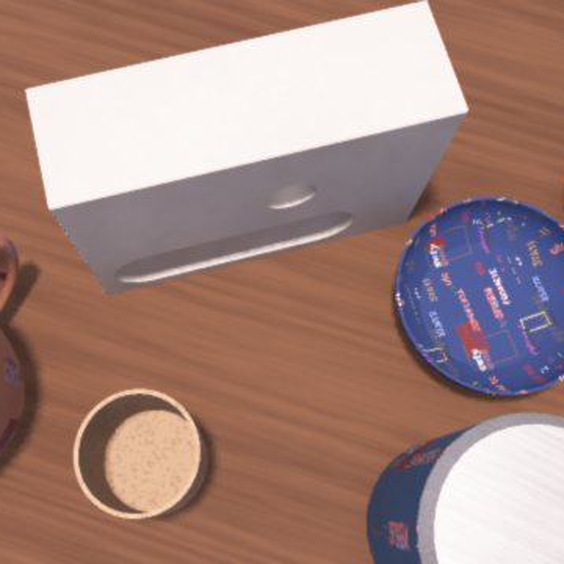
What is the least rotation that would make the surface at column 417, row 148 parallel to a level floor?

90°

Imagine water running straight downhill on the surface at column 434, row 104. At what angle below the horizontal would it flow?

0°

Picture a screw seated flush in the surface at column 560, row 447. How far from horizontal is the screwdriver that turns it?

90°

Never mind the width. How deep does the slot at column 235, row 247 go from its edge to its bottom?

0.3 cm

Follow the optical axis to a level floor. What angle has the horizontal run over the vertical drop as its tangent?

17°

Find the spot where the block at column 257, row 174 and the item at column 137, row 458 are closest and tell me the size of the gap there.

5.6 cm

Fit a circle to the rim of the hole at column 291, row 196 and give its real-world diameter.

2.1 cm

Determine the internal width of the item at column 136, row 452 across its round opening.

4.4 cm

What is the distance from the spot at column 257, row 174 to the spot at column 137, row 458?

14.1 cm

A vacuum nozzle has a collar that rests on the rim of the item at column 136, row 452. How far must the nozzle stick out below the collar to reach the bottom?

5.2 cm

